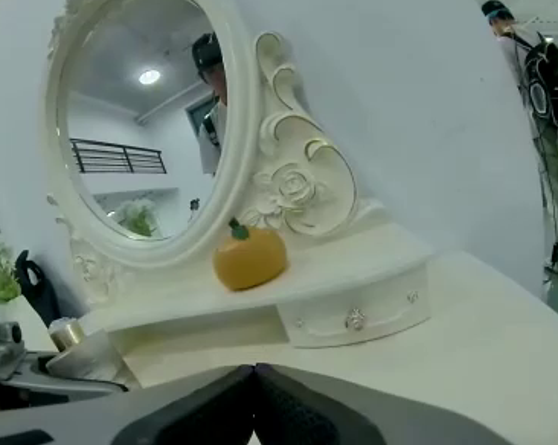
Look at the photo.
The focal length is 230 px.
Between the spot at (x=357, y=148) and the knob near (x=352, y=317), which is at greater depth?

It would be the spot at (x=357, y=148).

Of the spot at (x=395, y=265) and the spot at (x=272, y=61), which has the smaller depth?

It's the spot at (x=395, y=265).

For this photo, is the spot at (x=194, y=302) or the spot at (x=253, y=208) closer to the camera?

Going with the spot at (x=194, y=302).

